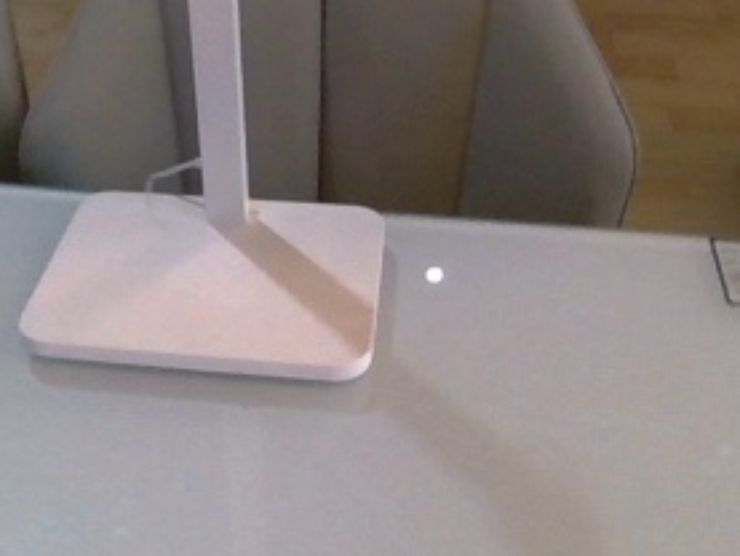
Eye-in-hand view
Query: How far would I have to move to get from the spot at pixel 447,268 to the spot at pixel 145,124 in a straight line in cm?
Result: ~31.3 centimeters
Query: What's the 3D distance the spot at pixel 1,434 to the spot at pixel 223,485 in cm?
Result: ~13.5 centimeters
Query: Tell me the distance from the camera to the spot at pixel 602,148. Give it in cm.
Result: ~87.4 centimeters
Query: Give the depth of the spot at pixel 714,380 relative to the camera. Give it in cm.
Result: ~67.3 centimeters
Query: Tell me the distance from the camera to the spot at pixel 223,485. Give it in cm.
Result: ~58.9 centimeters
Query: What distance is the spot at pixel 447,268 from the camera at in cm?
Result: ~75.4 centimeters
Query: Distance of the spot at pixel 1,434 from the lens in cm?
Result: ~60.8 centimeters
